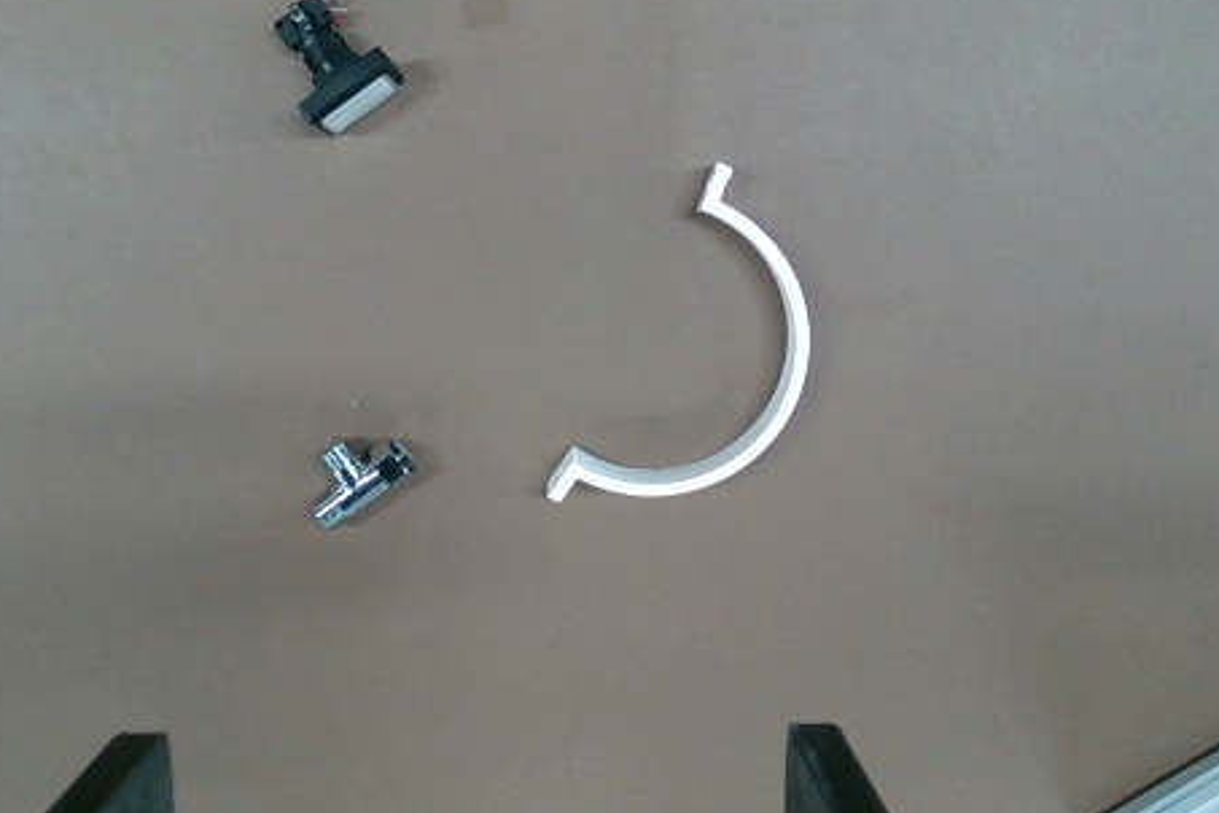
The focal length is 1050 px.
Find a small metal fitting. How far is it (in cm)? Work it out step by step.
Pixel: (370, 475)
Edge pixels: (333, 445), (373, 502)
Span in the image = sqrt((373 - 333)^2 + (502 - 445)^2) = 70 px
Physical span: about 3.7 cm
Depth = focal length * physical span / span in the image = 1050 * 3.7 / 70 = 55.5 cm
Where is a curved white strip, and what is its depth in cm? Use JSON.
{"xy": [579, 467], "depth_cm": 54.4}
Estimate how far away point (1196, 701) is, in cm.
57.1
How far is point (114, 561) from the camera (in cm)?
57.7
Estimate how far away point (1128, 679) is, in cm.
57.0
